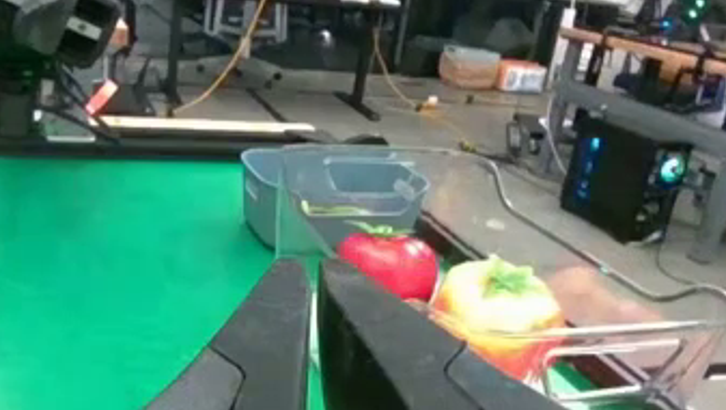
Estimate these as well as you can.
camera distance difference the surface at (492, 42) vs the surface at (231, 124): 4.49 metres
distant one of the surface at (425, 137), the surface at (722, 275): the surface at (425, 137)
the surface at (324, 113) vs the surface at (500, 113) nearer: the surface at (324, 113)
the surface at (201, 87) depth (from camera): 3.83 metres
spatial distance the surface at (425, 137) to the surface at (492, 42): 1.71 metres
